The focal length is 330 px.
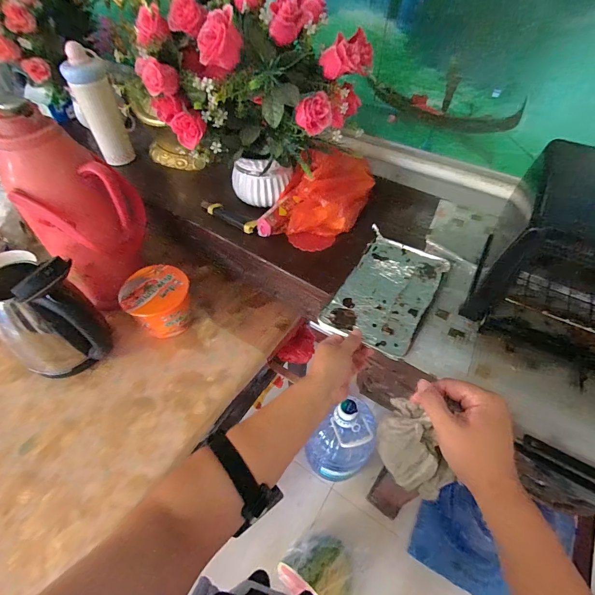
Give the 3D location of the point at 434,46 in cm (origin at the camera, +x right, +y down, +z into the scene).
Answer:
(26.4, -48.5, 64.2)

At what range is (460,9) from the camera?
58.9 centimetres

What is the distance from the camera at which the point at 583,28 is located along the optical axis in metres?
0.52

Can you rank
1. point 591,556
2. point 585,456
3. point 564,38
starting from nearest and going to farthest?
point 585,456 → point 564,38 → point 591,556

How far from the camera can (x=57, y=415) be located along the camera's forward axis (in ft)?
2.04

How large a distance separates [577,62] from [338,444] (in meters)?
1.02

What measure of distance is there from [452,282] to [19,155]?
744 millimetres

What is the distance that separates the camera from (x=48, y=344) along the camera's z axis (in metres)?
0.64

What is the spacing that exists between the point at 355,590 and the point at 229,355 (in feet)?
3.40

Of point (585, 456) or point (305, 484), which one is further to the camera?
point (305, 484)

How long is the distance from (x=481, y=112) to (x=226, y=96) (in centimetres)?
52.9

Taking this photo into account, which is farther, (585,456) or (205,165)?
(205,165)

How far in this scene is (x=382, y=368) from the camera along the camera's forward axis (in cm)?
66.4

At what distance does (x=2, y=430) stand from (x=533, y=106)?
3.724ft

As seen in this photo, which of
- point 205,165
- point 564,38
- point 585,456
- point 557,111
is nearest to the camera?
point 585,456

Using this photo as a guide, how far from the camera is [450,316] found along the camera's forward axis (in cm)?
52.8

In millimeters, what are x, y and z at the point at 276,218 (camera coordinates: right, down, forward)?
(-41, -150, 633)

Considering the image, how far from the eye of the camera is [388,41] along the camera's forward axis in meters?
0.67

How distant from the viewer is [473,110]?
2.197 ft

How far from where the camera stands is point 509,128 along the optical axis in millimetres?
655

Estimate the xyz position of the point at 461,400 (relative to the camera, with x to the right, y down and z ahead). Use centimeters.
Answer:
(15.7, 9.9, 31.8)

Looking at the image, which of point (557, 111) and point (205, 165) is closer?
point (557, 111)

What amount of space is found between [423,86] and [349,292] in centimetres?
48.6
